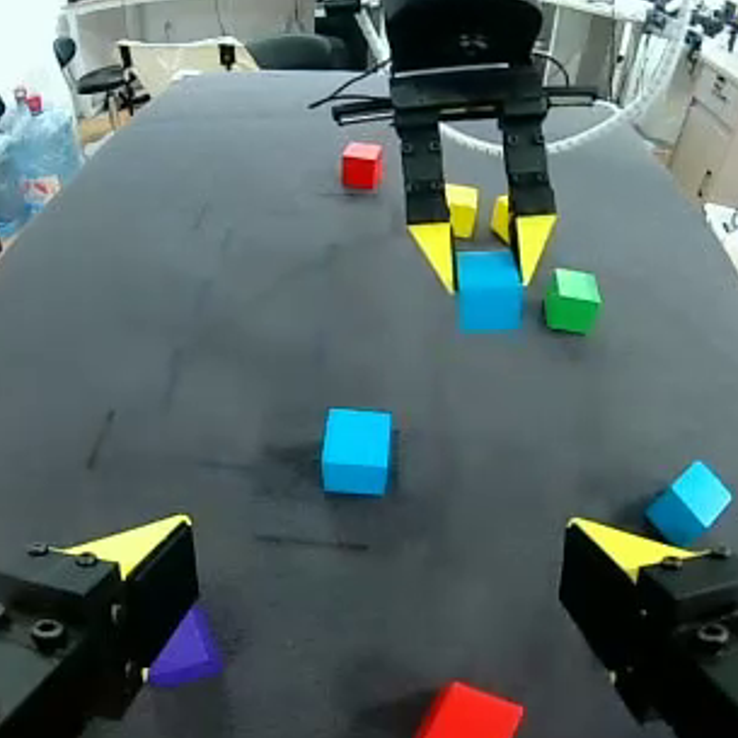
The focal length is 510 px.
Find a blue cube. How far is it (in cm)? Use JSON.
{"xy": [356, 448], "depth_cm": 23.0}
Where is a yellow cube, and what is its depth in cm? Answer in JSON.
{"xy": [463, 197], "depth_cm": 38.5}
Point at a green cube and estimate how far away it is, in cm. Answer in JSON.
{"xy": [577, 293], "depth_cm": 31.4}
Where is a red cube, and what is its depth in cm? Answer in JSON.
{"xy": [468, 727], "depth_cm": 14.5}
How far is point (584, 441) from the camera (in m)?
0.272
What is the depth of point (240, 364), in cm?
29.7
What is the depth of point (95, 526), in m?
0.217
